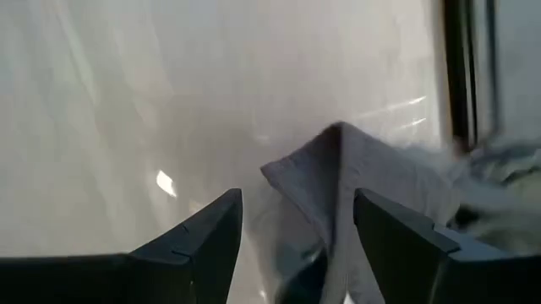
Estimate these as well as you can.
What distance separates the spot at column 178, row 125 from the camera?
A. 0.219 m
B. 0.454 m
A.
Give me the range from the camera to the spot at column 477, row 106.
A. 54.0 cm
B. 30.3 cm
B.
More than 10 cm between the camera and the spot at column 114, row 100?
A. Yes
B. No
A.
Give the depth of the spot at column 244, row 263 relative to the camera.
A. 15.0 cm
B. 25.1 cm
B.
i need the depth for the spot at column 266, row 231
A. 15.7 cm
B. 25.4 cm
B.
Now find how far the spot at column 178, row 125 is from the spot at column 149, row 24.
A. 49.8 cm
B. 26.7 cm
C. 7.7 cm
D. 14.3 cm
C.
